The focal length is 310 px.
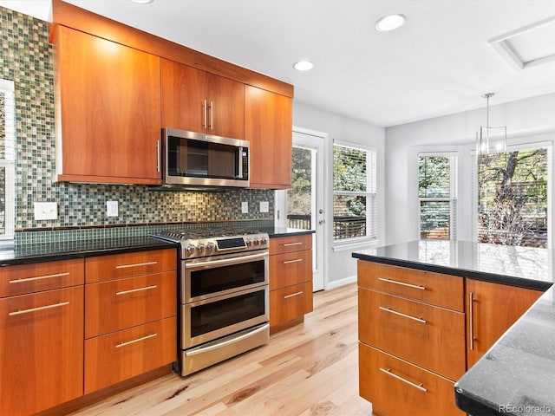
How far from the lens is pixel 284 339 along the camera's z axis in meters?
2.72

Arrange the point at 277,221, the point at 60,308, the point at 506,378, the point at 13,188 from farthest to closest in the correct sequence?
the point at 277,221
the point at 13,188
the point at 60,308
the point at 506,378

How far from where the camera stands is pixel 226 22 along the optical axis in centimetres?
209

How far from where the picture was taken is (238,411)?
1798 millimetres

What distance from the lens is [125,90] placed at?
2.14m

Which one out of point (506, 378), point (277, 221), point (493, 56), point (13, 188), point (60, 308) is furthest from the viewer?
point (277, 221)

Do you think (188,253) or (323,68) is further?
(323,68)

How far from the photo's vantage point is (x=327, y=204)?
4098 mm

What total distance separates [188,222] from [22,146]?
128cm

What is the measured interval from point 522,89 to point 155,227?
3982mm

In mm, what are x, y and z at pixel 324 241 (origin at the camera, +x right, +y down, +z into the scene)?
(621, 439, 4070)

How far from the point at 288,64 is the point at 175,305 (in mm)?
2169

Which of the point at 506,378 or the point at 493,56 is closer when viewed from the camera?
the point at 506,378

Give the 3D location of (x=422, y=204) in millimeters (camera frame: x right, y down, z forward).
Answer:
(2211, -46, 4711)

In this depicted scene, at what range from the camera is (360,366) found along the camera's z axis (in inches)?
68.8

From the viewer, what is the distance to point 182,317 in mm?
2119

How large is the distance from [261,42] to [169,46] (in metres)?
0.69

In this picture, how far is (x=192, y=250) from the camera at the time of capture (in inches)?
83.5

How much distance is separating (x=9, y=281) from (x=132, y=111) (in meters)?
1.26

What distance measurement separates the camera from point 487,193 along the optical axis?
4.22m

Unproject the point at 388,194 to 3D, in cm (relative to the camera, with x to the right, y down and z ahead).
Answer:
(177, -22, 495)

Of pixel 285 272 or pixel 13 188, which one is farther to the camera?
pixel 285 272

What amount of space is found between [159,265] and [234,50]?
68.7 inches
